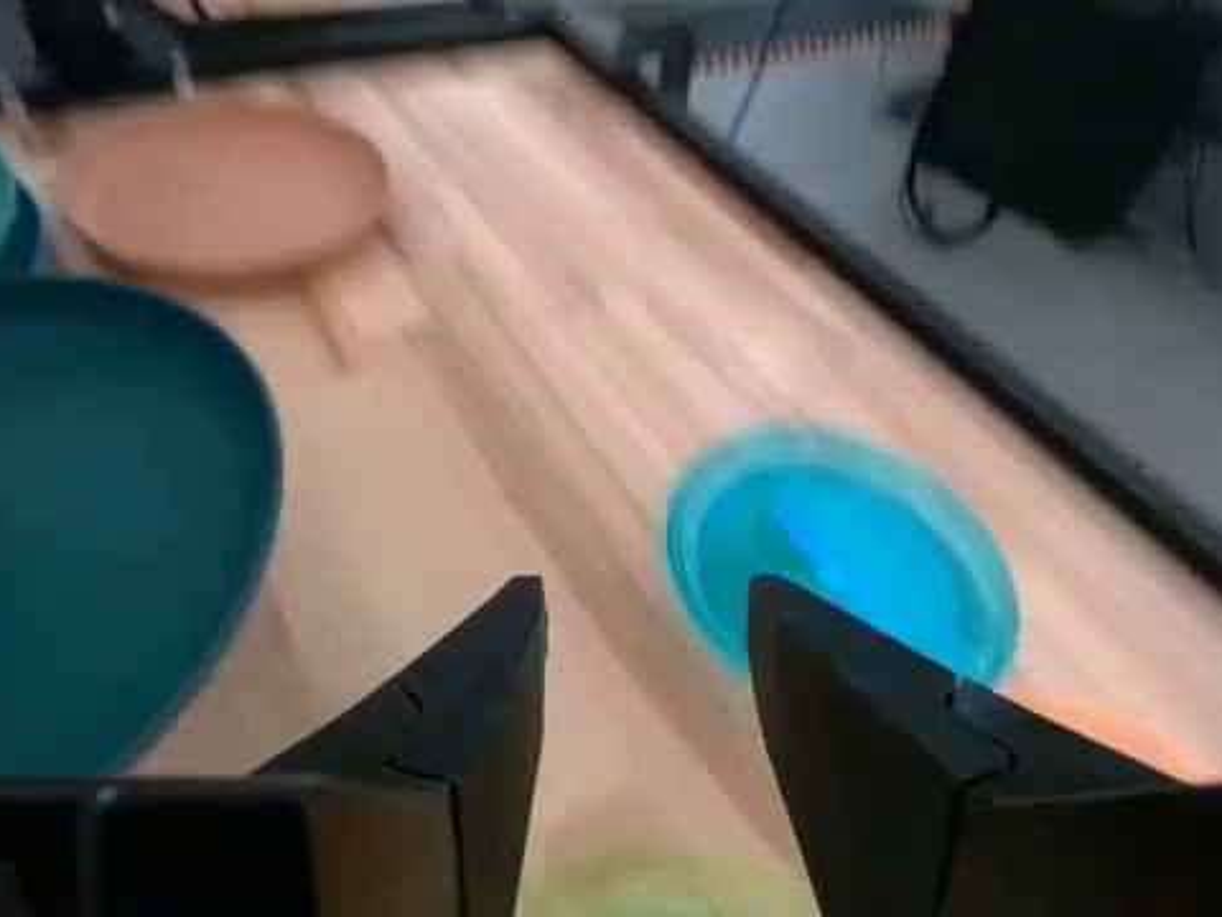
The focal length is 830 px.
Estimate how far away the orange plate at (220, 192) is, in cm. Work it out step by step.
True size ≈ 19.1 cm
Edge pixels: (62, 192), (385, 192)
Apparent size = 385 − 62 = 323 px
Distance = focal length × true size ÷ apparent size = 830 × 19.1 ÷ 323 = 49.1 cm
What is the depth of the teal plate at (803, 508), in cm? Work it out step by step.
True size ≈ 16.1 cm
Edge pixels: (669, 541), (1004, 561)
Apparent size = √((1004 − 669)² + (561 − 541)²) = 336 px
Distance = focal length × true size ÷ apparent size = 830 × 16.1 ÷ 336 = 39.8 cm
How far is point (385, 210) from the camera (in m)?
0.519
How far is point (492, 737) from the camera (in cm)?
6.6
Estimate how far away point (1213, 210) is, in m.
2.428
